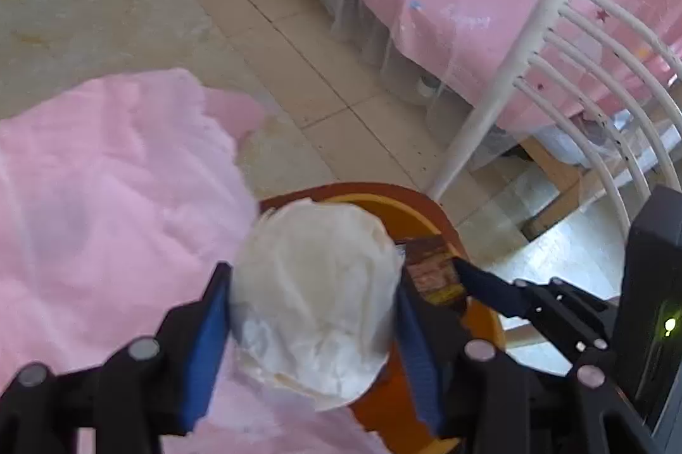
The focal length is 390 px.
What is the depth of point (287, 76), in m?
1.272
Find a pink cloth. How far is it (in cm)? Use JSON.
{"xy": [19, 258], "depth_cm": 15.5}
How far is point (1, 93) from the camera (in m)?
1.117
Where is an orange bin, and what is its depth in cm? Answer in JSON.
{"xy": [392, 411], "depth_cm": 39.4}
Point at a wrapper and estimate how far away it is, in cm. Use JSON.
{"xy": [431, 270], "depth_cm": 20.8}
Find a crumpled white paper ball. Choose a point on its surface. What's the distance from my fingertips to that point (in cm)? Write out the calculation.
Where the fingertips would meet: at (309, 285), depth ≈ 13.1 cm
Crumpled white paper ball: at (313, 304), depth ≈ 10.0 cm
Forward = object depth − fingertip depth = 10.0 − 13.1 = -3.1 cm
Right of the fingertips ≈ 0.1 cm
Down from the fingertips ≈ -0.3 cm
Straight-line distance = √(forward² + right² + down²) = √((-3.1)² + 0.1² + (-0.3)²) = 3.1 cm
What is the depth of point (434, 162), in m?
1.170
